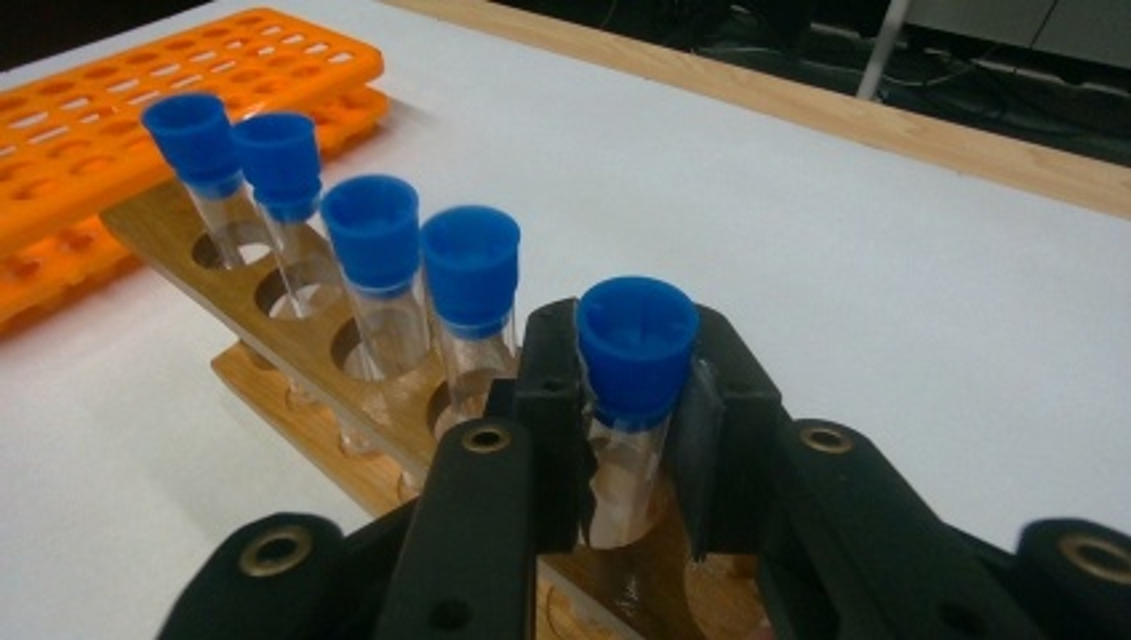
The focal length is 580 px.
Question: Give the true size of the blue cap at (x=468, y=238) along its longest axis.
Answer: around 0.018m

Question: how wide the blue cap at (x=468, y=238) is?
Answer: around 0.012m

